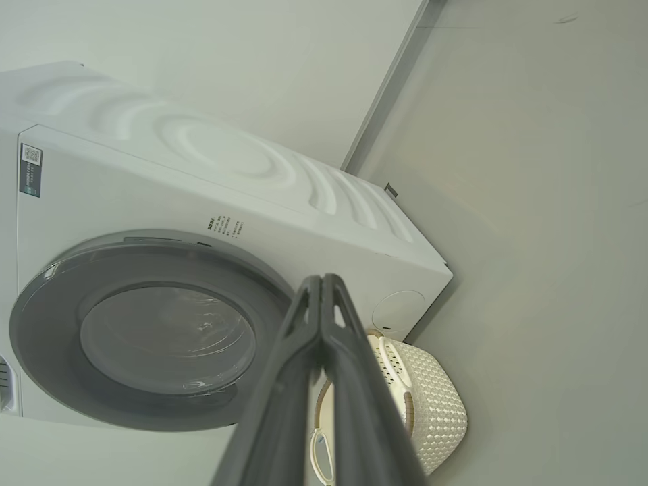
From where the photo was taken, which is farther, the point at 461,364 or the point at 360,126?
the point at 360,126

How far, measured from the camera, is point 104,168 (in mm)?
390

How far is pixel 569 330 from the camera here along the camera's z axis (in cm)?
43.8

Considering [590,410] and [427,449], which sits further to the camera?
[427,449]

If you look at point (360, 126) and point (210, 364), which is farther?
point (360, 126)

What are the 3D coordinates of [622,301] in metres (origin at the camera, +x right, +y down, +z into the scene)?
(0.359, 0.071, 0.392)

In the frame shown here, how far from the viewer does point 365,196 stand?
759mm

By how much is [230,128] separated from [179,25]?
39.6 cm

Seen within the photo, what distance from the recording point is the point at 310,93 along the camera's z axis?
38.58 inches

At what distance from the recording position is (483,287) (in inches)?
22.96

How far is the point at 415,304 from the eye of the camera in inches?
24.64

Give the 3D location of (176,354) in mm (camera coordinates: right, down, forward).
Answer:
(-295, 222, 656)

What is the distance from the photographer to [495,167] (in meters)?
0.636

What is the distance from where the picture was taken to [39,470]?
1075mm

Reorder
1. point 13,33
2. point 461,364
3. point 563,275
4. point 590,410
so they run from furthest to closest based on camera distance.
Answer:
point 13,33
point 461,364
point 563,275
point 590,410

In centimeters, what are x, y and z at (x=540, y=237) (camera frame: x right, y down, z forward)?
(33.4, -0.9, 51.3)

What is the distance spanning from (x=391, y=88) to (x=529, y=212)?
68.8 centimetres

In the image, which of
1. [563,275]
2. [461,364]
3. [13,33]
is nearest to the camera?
[563,275]

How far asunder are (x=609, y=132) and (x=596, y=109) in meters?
0.051

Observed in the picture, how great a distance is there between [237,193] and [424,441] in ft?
1.467

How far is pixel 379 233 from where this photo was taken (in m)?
0.609

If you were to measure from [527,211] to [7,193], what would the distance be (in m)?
0.736

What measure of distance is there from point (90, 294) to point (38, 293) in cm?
6.7
